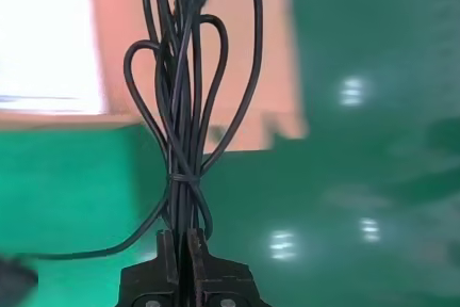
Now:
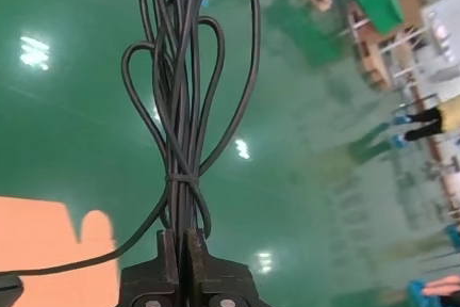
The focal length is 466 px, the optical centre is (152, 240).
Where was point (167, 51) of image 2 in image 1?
moved
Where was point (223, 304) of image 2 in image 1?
on the gripper
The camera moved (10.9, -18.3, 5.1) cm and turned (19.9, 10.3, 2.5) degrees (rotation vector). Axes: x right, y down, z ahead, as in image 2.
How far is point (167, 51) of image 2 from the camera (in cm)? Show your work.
Same point in image 1: it moved, so can't triangulate
Estimated depth ~ 14.9 cm
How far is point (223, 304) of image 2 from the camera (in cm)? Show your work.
Same point in image 1: it moves with the camera, so can't triangulate
Estimated depth ~ 11.6 cm
